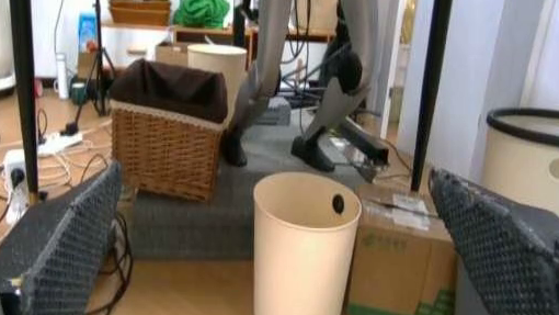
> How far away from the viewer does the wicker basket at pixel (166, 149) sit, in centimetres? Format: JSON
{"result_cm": 98.4}
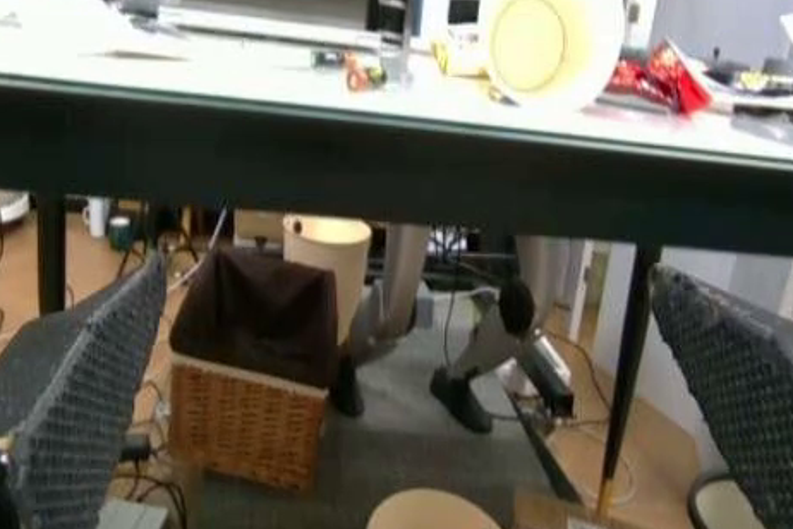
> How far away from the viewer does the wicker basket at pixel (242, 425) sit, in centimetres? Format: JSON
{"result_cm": 108.2}
